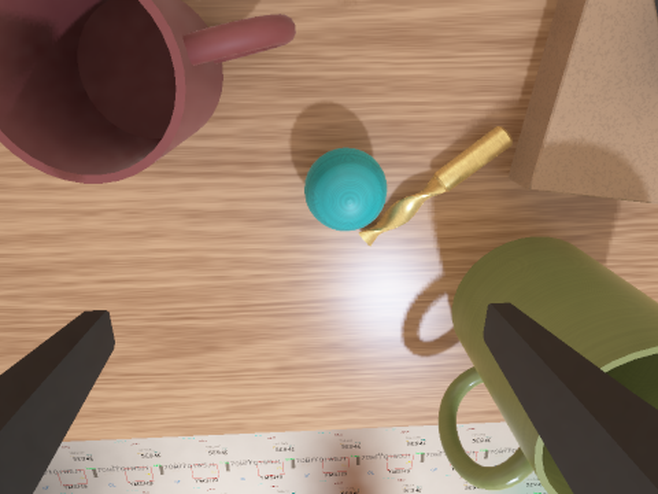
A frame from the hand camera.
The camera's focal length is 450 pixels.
1. What's the camera's distance to the mug at (99, 77)?
[1] 10 cm
[2] 21 cm
[3] 5 cm
[2] 21 cm
2. Let me check the distance from the box at (617, 113) to the spot at pixel (261, 36).
[1] 16 cm
[2] 26 cm
[3] 43 cm
[4] 69 cm
[1] 16 cm
3. What is the direct line distance between the mug at (99, 77) and the ball at (346, 190)?
[1] 22 cm
[2] 39 cm
[3] 13 cm
[3] 13 cm
